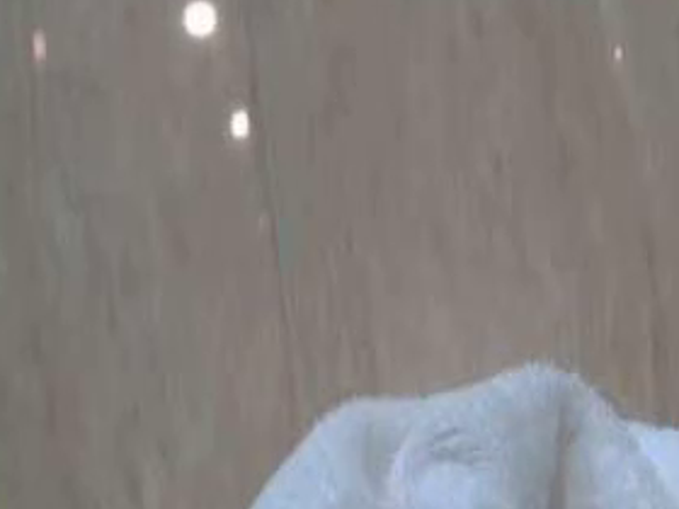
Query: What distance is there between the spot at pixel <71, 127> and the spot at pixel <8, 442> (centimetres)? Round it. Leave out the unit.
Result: 8
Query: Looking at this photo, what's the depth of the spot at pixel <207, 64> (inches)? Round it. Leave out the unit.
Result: 11
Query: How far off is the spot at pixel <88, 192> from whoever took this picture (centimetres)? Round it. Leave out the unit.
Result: 29
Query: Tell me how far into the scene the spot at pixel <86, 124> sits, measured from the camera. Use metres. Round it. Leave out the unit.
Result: 0.29
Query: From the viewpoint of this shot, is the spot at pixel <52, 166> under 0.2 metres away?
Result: no
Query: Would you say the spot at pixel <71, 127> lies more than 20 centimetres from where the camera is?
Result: yes
